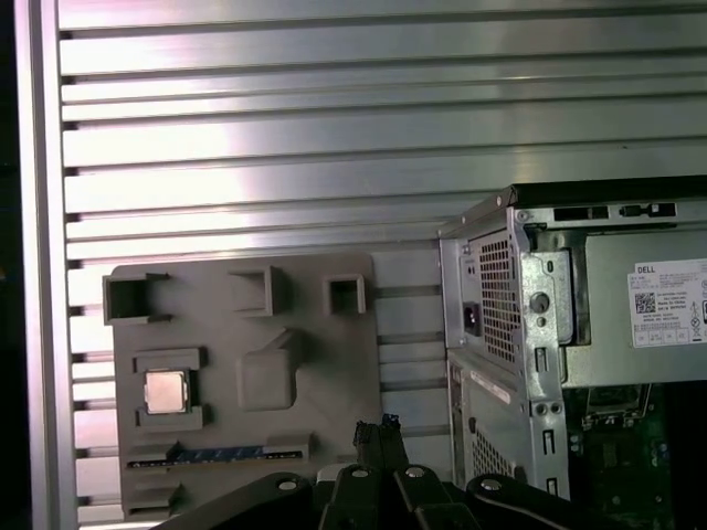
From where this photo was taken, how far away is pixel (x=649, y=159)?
about 38.5 centimeters
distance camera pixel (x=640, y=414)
about 35.5 centimeters
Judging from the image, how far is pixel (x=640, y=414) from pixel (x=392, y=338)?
about 21.2 centimeters
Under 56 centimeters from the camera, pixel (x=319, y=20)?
yes
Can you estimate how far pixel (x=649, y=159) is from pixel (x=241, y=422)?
about 42.2 centimeters
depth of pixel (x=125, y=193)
about 37.3 centimeters
